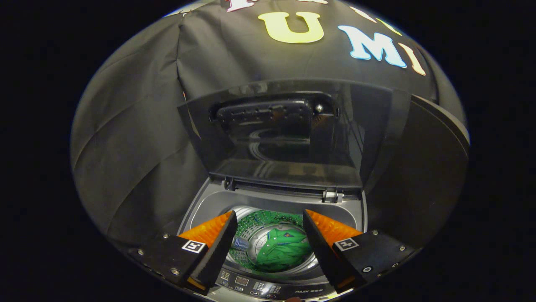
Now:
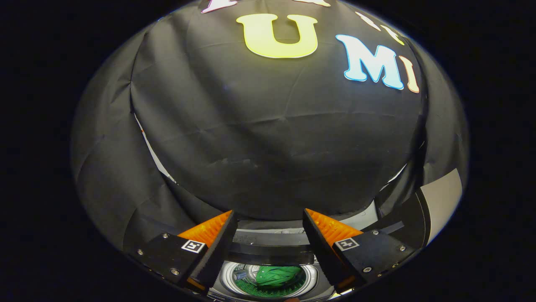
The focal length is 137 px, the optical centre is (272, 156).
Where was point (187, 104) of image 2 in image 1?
[224, 74]
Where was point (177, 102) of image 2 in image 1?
[216, 72]
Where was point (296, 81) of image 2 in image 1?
[310, 58]
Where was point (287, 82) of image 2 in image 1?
[303, 59]
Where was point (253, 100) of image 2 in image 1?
[277, 71]
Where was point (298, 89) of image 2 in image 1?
[313, 64]
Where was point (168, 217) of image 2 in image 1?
[189, 173]
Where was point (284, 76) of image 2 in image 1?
[300, 55]
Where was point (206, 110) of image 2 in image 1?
[240, 78]
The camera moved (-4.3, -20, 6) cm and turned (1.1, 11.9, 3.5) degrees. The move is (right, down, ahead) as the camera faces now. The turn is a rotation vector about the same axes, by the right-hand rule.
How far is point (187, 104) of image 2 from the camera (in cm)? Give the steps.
In image 1: (224, 74)
Lens distortion: too large to triangulate
Depth ≈ 39.6 cm
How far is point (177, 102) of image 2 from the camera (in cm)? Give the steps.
In image 1: (216, 72)
Lens distortion: too large to triangulate
Depth ≈ 37.5 cm
